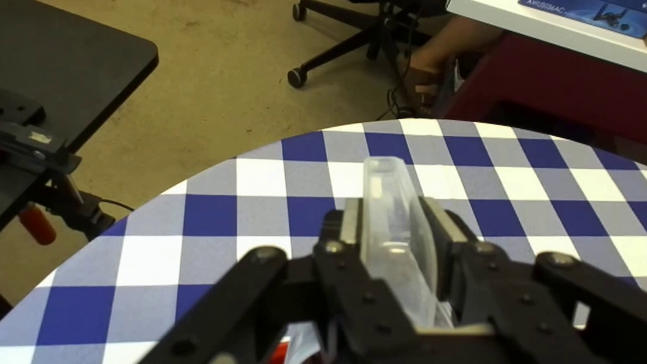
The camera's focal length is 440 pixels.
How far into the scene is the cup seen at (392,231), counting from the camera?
156 millimetres

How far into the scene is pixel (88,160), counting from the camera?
1179 millimetres

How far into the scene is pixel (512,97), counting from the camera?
817 millimetres

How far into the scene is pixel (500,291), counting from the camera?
105 millimetres

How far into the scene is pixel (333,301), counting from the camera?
104 millimetres

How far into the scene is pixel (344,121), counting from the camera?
1473 millimetres

